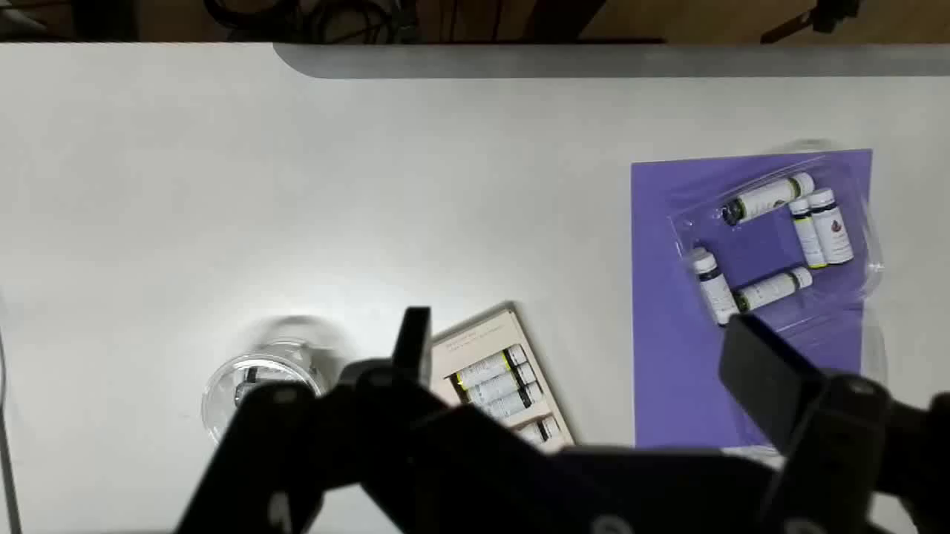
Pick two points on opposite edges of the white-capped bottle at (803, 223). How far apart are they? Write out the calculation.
True span ≈ 7.9 cm
Endpoints: (796, 199), (817, 268)
Span in pixels = √((817 - 796)² + (268 - 199)²) = 72 px
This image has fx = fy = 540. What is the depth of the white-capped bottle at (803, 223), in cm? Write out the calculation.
Depth = focal length · true span / span in pixels = 540 · 7.9 / 72 = 59.2 cm
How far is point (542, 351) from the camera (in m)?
0.60
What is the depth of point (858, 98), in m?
0.58
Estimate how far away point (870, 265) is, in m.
0.60
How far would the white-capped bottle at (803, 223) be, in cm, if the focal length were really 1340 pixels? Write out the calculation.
Depth = focal length · true span / span in pixels = 1340 · 7.9 / 72 = 147.0 cm
